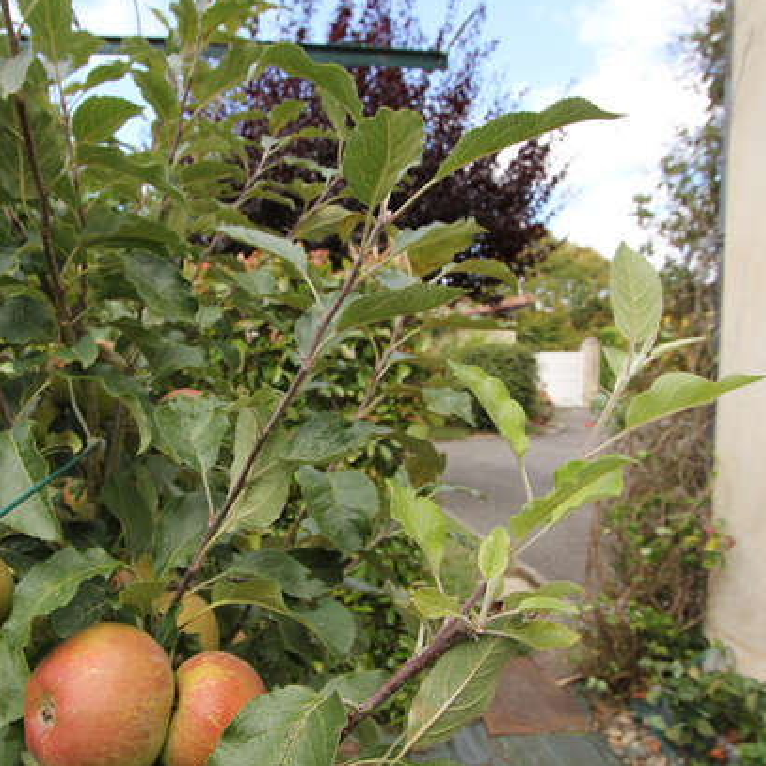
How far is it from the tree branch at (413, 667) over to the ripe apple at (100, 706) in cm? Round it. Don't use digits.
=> Fourteen centimetres.
